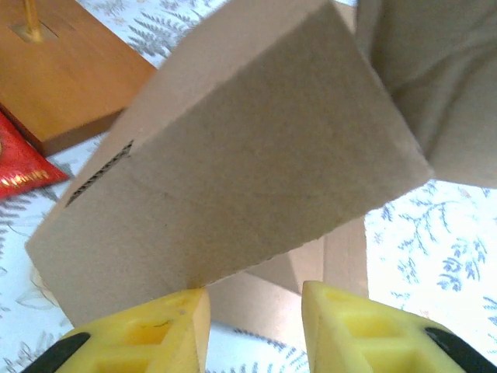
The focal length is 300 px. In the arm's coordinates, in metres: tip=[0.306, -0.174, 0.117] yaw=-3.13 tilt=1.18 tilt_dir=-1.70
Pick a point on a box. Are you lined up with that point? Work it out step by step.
Box: pixel (266, 136)
Going straight down, the gripper lands at: (256, 297)
Error right in the image ≈ -0.015 m (as if seen from straight overhead; perspective puts the point's pixel right of the landing spot)
Error up in the image ≈ 0.014 m
Image right, in the arm's axes = (cos(yaw), sin(yaw)) = (cos(-3.13), sin(-3.13)) = (-1.000, -0.012)
Image up, in the arm's axes = (-sin(yaw), cos(yaw)) = (0.012, -1.000)
Move = error right × image right + error up × image up = -0.015 × (-1.000, -0.012) + 0.014 × (0.012, -1.000) = (0.015, -0.014) m
Goal = tip + move = (0.306, -0.174) + (0.015, -0.014) = (0.321, -0.188) m
Length of the move = √(0.015² + (-0.014)²) = 0.021 m
Lined up (within 0.02 m)? 0.021 ≥ 0.02, so no
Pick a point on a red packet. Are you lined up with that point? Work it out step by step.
Red packet: pixel (26, 171)
Going straight down, the gripper lands at: (256, 297)
Error right in the image ≈ -0.119 m
Error up in the image ≈ 0.091 m
Image right, in the arm's axes = (cos(yaw), sin(yaw)) = (cos(-3.13), sin(-3.13)) = (-1.000, -0.012)
Image up, in the arm's axes = (-sin(yaw), cos(yaw)) = (0.012, -1.000)
Move = error right × image right + error up × image up = -0.119 × (-1.000, -0.012) + 0.091 × (0.012, -1.000) = (0.120, -0.090) m
Goal = tip + move = (0.306, -0.174) + (0.120, -0.090) = (0.426, -0.264) m
Length of the move = √(0.120² + (-0.090)²) = 0.150 m
Lined up (within 0.02 m)? 0.150 ≥ 0.02, so no
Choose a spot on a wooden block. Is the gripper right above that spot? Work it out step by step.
Wooden block: pixel (66, 85)
Going straight down, the gripper lands at: (256, 297)
Error right in the image ≈ -0.124 m
Error up in the image ≈ 0.170 m
Image right, in the arm's axes = (cos(yaw), sin(yaw)) = (cos(-3.13), sin(-3.13)) = (-1.000, -0.012)
Image up, in the arm's axes = (-sin(yaw), cos(yaw)) = (0.012, -1.000)
Move = error right × image right + error up × image up = -0.124 × (-1.000, -0.012) + 0.170 × (0.012, -1.000) = (0.126, -0.169) m
Goal = tip + move = (0.306, -0.174) + (0.126, -0.169) = (0.432, -0.343) m
Length of the move = √(0.126² + (-0.169)²) = 0.211 m
Lined up (within 0.02 m)? 0.211 ≥ 0.02, so no
